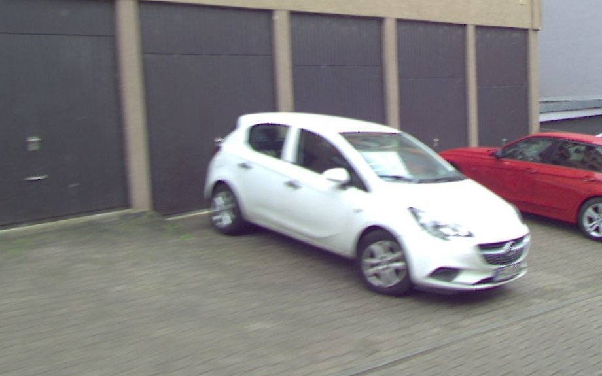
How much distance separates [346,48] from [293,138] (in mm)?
4266

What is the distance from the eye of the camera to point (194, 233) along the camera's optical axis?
7739 millimetres

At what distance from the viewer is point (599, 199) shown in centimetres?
920

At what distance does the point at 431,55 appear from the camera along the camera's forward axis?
12.3 metres

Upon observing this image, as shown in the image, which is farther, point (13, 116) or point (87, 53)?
point (87, 53)

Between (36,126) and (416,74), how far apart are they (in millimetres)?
6903

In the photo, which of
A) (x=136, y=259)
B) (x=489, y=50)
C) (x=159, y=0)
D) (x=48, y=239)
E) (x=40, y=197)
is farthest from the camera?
(x=489, y=50)

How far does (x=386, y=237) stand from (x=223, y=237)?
8.03 feet

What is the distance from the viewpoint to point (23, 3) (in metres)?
7.65

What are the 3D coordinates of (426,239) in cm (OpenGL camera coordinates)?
(112, -44, -573)

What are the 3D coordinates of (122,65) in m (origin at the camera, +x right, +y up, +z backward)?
(-2.25, 1.50, -8.40)

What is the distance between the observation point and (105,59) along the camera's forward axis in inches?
327

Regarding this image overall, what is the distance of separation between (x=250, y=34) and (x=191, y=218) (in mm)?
2789

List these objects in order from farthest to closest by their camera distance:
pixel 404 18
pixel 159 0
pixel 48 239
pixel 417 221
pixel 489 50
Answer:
1. pixel 489 50
2. pixel 404 18
3. pixel 159 0
4. pixel 48 239
5. pixel 417 221

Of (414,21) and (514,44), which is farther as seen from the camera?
(514,44)

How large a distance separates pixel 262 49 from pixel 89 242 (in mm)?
3939

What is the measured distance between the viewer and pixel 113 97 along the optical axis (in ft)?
27.6

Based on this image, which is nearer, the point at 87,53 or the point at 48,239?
the point at 48,239

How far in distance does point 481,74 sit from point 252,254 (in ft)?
27.4

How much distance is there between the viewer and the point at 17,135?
7698 millimetres

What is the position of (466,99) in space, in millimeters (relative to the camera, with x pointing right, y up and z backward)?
(3422, 1753, -13106)

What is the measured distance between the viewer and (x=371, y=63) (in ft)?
37.3

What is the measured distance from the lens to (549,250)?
8.10m
